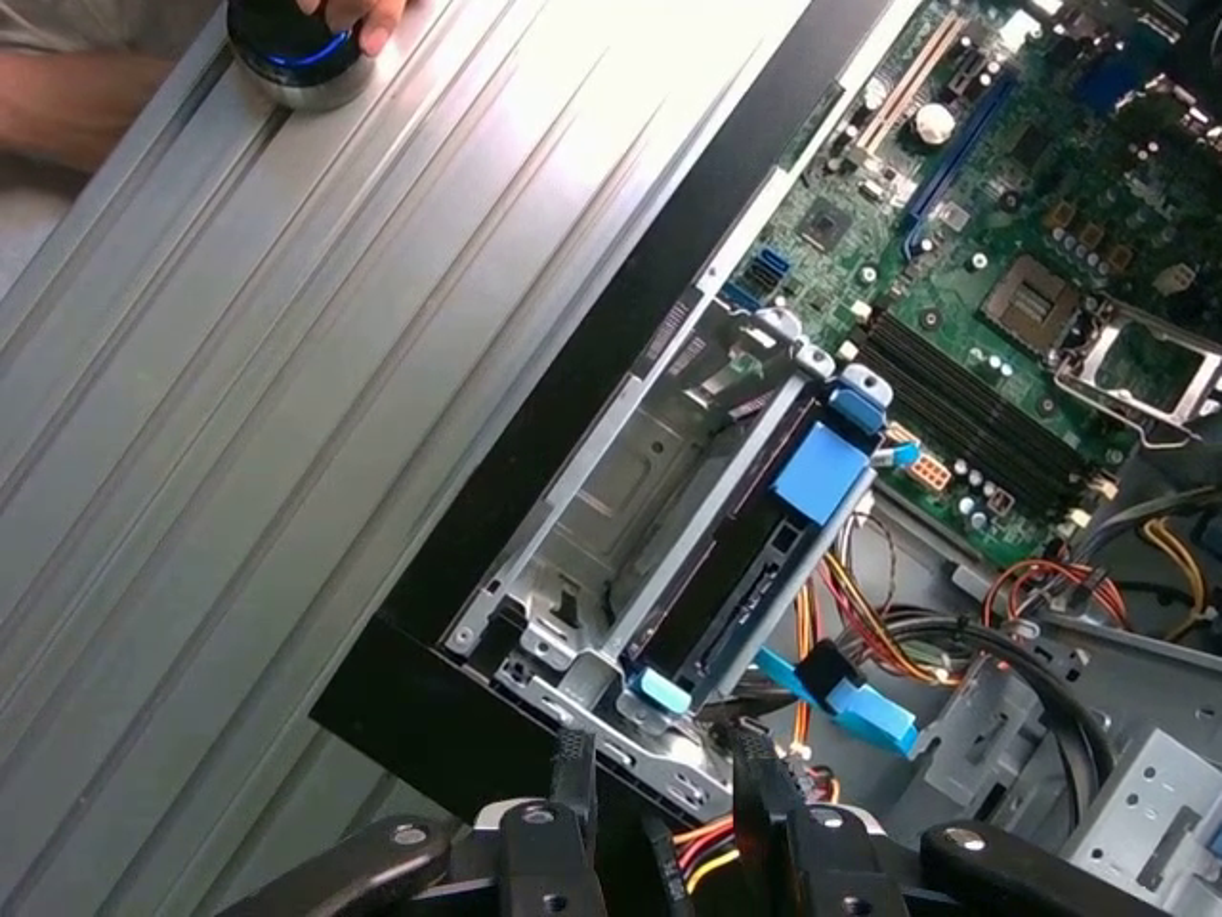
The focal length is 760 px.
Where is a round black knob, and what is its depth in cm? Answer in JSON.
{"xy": [308, 65], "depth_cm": 36.0}
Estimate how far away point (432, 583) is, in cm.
21.0
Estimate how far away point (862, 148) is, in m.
0.366
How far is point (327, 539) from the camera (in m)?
0.382
